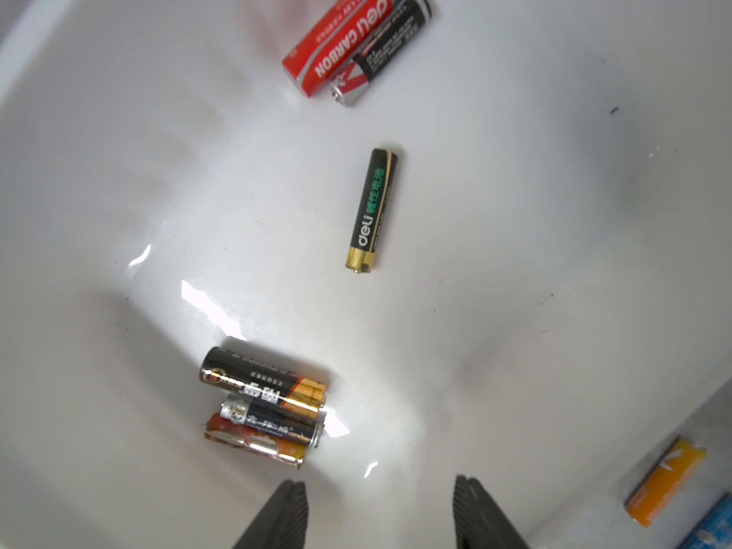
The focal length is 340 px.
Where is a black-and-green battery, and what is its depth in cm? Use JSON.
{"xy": [383, 163], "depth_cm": 12.7}
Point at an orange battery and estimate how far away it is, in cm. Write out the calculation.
Location: (684, 457)
Edges: (633, 519), (692, 445)
Apparent size = √((692 − 633)² + (519 − 445)²) = 95 px
Real size ≈ 4.2 cm
Depth = focal length × real size / apparent size = 340 × 4.2 / 95 = 15.0 cm
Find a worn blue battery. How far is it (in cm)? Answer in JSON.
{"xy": [725, 521], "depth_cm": 16.3}
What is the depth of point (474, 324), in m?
0.147
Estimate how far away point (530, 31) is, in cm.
12.7
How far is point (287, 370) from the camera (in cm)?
14.8
